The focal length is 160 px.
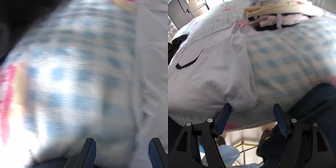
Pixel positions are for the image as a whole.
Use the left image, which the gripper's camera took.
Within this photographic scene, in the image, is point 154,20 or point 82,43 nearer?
point 82,43

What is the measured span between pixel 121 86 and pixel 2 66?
6.16 inches

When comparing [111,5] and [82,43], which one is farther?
[111,5]

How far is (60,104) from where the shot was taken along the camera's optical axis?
0.146 meters

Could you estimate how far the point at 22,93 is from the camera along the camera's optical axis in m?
0.151

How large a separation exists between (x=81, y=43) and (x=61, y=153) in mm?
126

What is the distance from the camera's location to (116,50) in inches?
7.10

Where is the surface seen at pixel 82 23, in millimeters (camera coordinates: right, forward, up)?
(-6, 227, 93)

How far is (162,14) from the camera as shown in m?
0.240

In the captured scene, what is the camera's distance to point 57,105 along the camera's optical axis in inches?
5.75

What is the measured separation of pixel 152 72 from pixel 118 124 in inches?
2.78

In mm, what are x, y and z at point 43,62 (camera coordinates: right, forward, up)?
(-46, 170, 24)

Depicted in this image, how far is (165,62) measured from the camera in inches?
6.59

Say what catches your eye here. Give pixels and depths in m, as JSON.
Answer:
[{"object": "blue checked bed cover", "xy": [78, 66], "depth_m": 0.163}]

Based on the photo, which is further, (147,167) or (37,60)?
(37,60)

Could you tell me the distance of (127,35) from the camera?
20.2cm

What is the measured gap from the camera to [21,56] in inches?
7.25

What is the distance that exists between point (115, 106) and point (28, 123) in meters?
0.084
